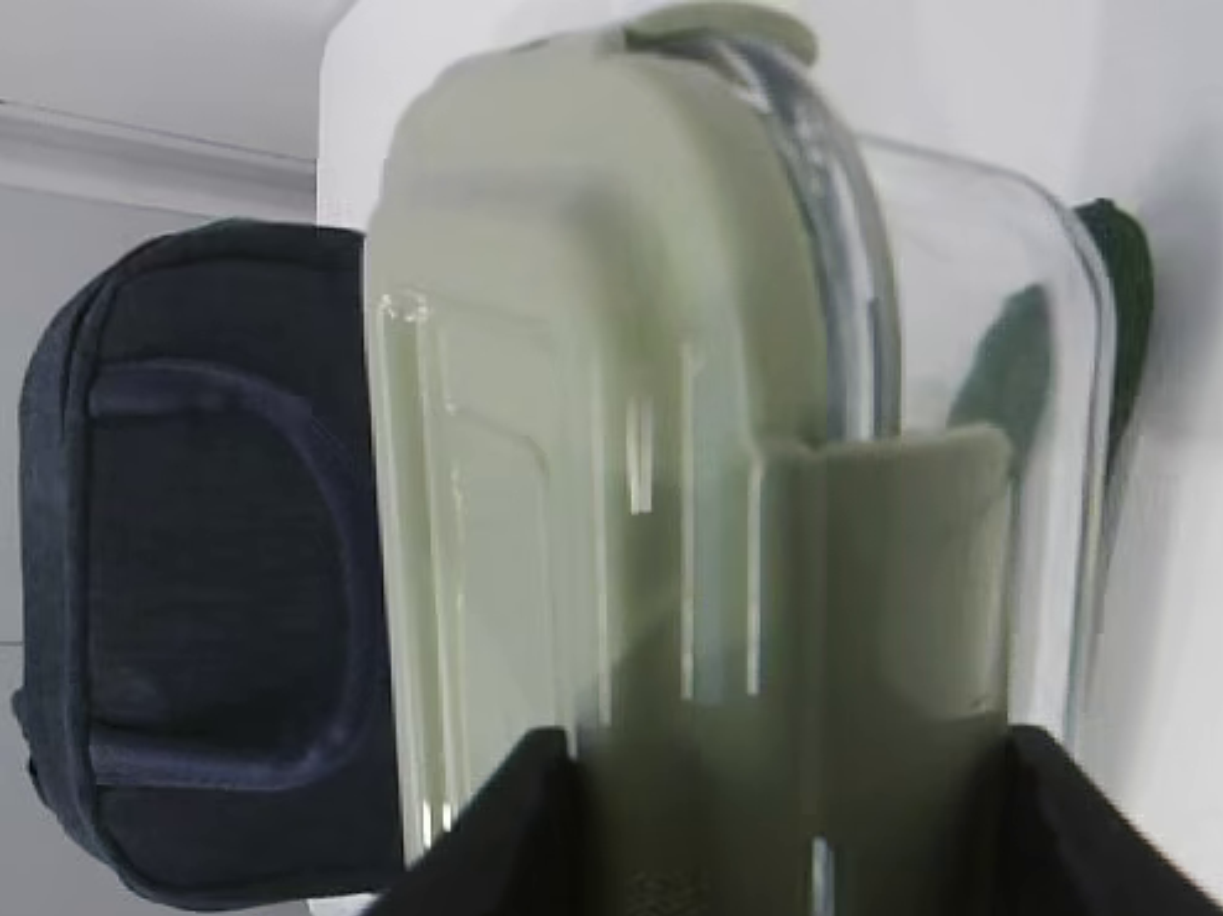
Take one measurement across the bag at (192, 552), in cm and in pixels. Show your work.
Actual span ~ 21.4 cm
Endpoints: (171, 237), (217, 906)
Apparent span = sqrt((217 - 171)**2 + (906 - 237)**2) = 671 px
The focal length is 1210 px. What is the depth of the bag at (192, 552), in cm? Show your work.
Depth = focal length * actual span / apparent span = 1210 * 21.4 / 671 = 38.6 cm
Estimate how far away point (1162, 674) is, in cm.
27.8
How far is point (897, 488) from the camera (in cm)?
9.0
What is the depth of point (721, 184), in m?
0.090
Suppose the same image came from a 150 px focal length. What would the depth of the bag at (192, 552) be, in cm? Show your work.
Depth = focal length * actual span / apparent span = 150 * 21.4 / 671 = 4.8 cm
